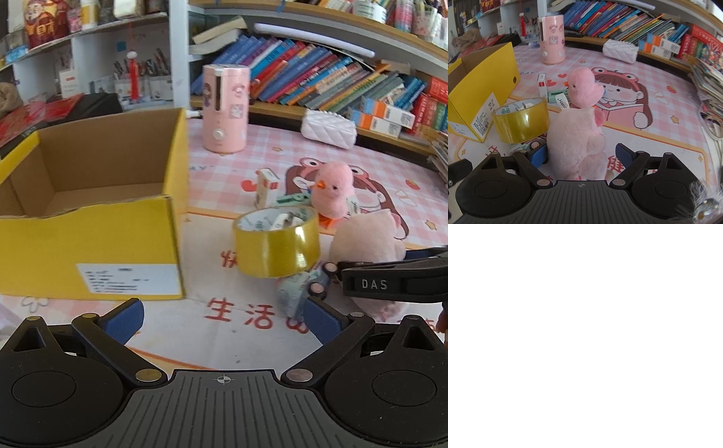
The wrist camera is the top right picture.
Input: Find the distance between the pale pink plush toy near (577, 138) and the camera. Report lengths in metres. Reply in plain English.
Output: In this image, the depth of the pale pink plush toy near (577, 138) is roughly 0.125 metres.
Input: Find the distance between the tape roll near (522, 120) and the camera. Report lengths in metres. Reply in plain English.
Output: In this image, the depth of the tape roll near (522, 120) is roughly 0.148 metres.
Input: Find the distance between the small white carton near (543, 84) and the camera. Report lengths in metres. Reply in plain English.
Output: In this image, the depth of the small white carton near (543, 84) is roughly 0.228 metres.
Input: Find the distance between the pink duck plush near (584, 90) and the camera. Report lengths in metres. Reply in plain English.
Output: In this image, the depth of the pink duck plush near (584, 90) is roughly 0.197 metres.
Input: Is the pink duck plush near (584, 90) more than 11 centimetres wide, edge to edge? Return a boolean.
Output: False
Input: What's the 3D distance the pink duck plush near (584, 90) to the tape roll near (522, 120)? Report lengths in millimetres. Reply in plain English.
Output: The 3D distance between the pink duck plush near (584, 90) and the tape roll near (522, 120) comes to 103 millimetres.
